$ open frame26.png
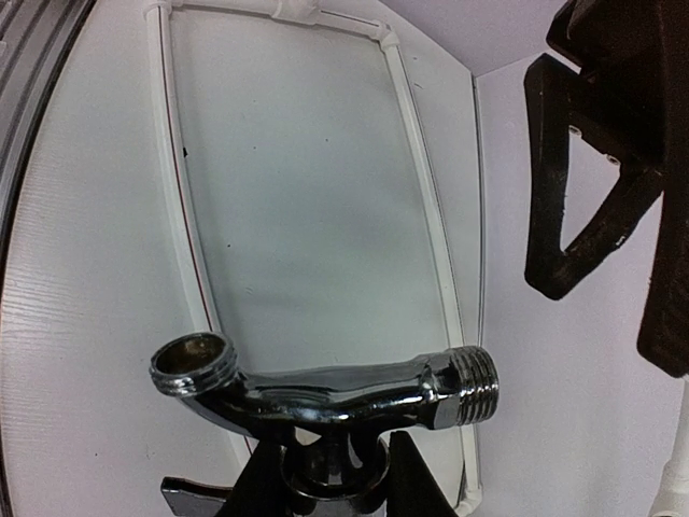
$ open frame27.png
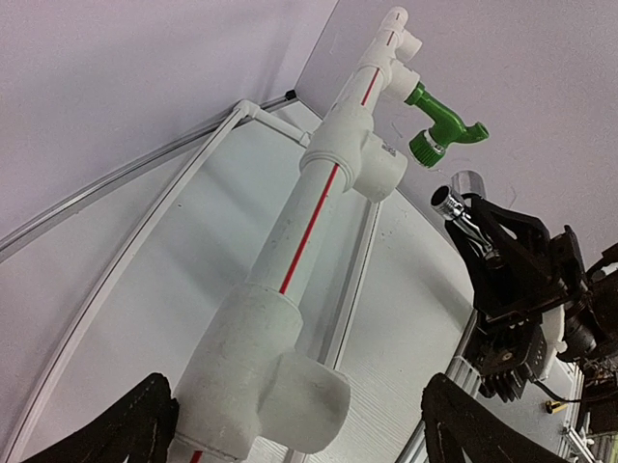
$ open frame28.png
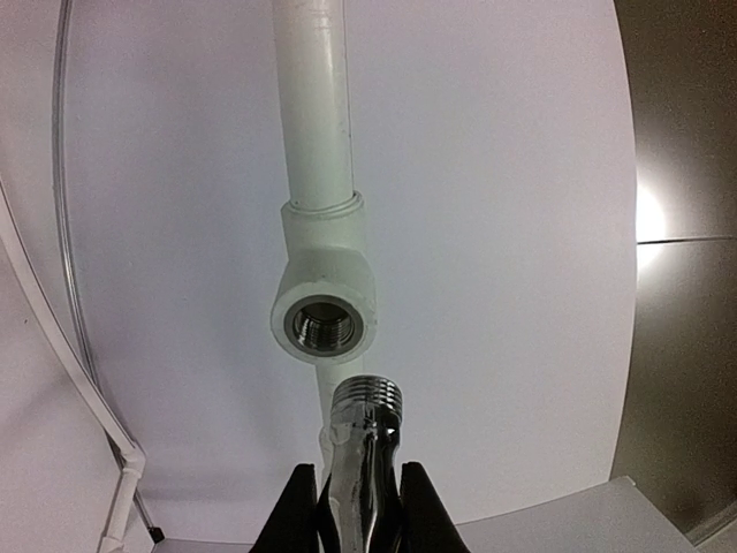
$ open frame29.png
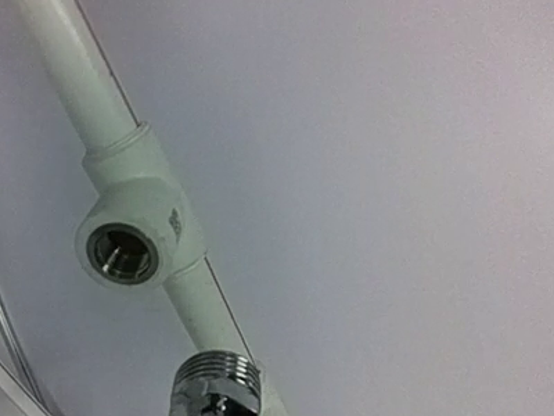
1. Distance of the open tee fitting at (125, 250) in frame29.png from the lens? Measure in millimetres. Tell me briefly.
174 mm.
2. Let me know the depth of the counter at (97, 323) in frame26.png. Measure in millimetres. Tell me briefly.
Looks like 286 mm.
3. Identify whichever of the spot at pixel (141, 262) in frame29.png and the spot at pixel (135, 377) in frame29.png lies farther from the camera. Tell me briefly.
It would be the spot at pixel (135, 377) in frame29.png.
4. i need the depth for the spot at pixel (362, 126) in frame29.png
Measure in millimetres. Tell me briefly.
Looks like 560 mm.
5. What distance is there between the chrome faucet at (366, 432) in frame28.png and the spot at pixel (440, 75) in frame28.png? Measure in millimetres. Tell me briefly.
They're about 526 mm apart.
